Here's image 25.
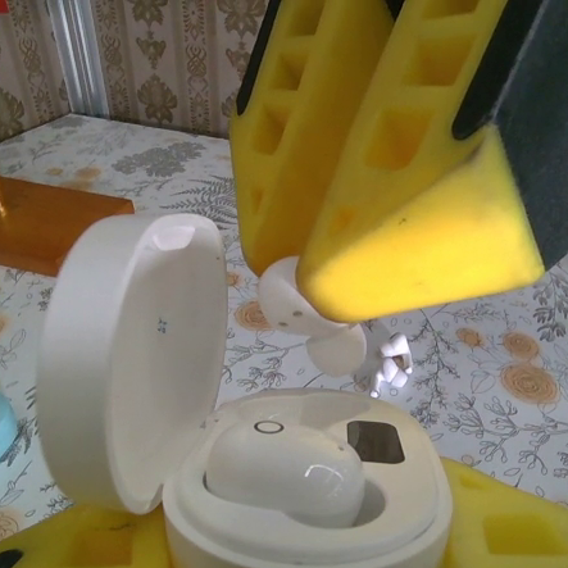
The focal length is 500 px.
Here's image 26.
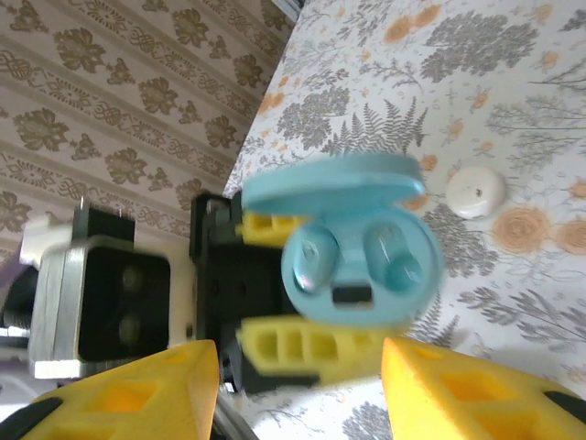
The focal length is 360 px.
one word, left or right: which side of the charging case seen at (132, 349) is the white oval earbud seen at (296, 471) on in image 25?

right

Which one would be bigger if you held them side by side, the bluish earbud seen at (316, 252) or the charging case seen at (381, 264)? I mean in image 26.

the charging case

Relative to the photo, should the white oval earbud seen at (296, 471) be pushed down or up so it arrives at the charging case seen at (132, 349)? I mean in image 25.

up

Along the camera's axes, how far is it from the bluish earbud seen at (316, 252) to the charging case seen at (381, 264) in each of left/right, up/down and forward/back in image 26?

right by 2.2 centimetres, down by 0.4 centimetres and back by 0.5 centimetres

